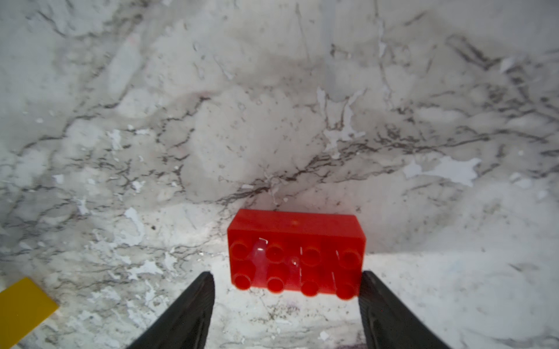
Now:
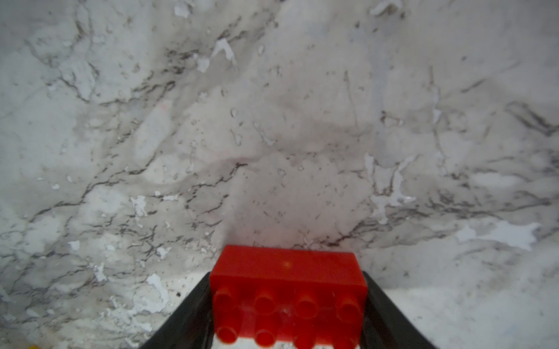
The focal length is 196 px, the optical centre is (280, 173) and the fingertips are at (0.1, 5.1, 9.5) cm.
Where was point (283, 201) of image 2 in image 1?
[244, 136]
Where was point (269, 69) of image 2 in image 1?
[227, 2]
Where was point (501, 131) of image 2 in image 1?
[442, 65]
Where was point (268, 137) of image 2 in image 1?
[228, 71]
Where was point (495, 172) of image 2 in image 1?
[438, 106]
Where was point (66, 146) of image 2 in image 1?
[47, 80]
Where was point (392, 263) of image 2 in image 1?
[345, 198]
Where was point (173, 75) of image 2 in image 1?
[140, 8]
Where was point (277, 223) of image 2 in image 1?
[240, 157]
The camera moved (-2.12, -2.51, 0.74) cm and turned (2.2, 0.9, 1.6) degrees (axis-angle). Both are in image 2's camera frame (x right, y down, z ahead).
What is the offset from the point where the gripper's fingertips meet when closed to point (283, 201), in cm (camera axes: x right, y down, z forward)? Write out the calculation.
Match in image 1: (244, 136)
Lens distortion: small
Without the rotation = (244, 136) rotated by (-2.2, -0.9, -1.6) degrees = (240, 145)
Shift in y = 145 - 201 = -56 px
Pixels from centre = 145 - 173 = -28 px
Depth = (focal length · move down - pixels from centre · move ahead) / shift = (196 · (-2.51) - (-28) · 0.74) / (-56) = (-491.96 - (-20.72)) / (-56) = -471.24 / (-56) = 8.4 cm
Right of the camera = (x - centre x) · depth / focal length = (283 - 280) · 8.4 / 196 = 0.1 cm
Down from the camera = (y - centre y) · depth / focal length = (201 - 173) · 8.4 / 196 = 1.2 cm
Offset = (right, down, depth) - fingertips = (0.1, 1.2, 8.4) - (0.1, 5.1, 9.5) = (0.0, -3.9, -1.1) cm
Would closing now pinch that exact spot? no
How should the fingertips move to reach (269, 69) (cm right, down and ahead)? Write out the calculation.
Match in image 1: (227, 2)
Lens distortion: small
Without the rotation = (227, 2) rotated by (-2.2, -0.9, -1.6) degrees = (221, 16)
Shift in y = 16 - 69 = -53 px
Pixels from centre = 16 - 173 = -157 px
Depth = (focal length · move down - pixels from centre · move ahead) / shift = (196 · (-2.51) - (-157) · 0.74) / (-53) = (-491.96 - (-116.18)) / (-53) = -375.78 / (-53) = 7.1 cm
Right of the camera ≈ -0.4 cm
Down from the camera ≈ -3.5 cm
Offset = (right, down, depth) - fingertips = (-0.4, -3.5, 7.1) - (0.1, 5.1, 9.5) = (-0.5, -8.6, -2.4) cm
Would closing now pinch that exact spot? no
